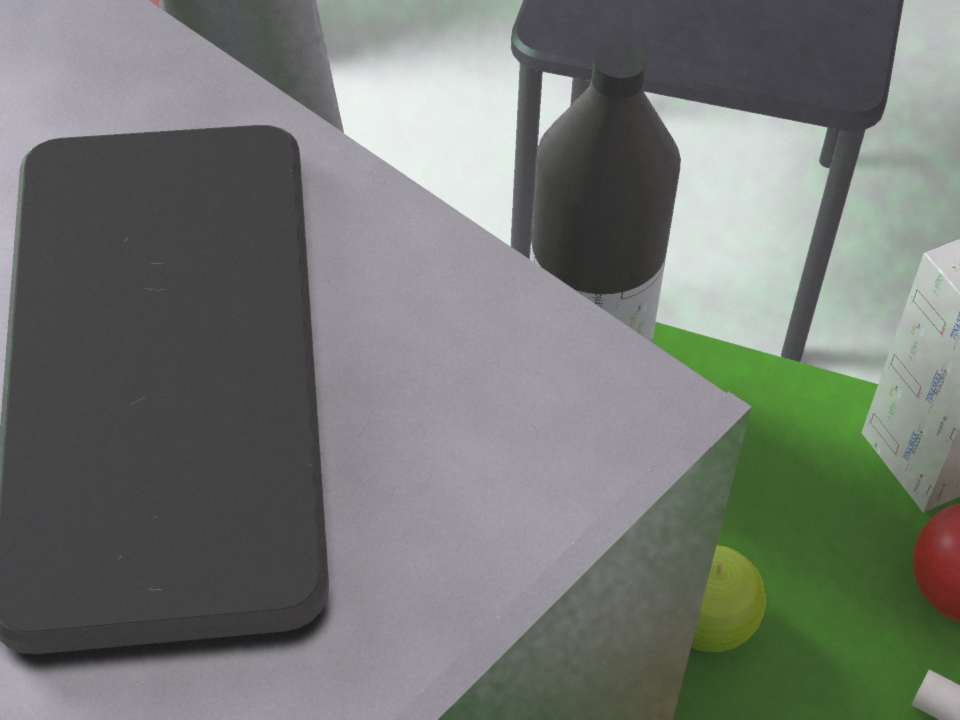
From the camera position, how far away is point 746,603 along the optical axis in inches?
40.54

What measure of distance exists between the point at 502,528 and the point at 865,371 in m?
1.908

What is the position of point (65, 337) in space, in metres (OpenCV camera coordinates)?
(-0.102, -0.006, 0.410)

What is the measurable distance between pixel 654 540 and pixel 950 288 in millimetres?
655

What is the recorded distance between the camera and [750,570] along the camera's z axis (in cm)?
104.2

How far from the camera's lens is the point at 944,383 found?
1056 millimetres

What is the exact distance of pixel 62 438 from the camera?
1.286ft

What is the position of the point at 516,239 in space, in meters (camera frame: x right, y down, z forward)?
(0.048, -0.158, 2.184)

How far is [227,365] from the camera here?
406 millimetres

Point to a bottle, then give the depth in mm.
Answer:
(608, 192), 984 mm

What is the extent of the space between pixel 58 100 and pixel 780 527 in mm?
754

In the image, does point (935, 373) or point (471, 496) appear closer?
point (471, 496)

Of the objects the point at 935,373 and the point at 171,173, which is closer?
the point at 171,173

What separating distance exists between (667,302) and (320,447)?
1.918 metres

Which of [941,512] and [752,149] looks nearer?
[941,512]

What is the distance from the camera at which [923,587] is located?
3.491 ft

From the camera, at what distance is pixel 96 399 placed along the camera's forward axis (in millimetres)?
399

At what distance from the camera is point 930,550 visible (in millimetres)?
1055
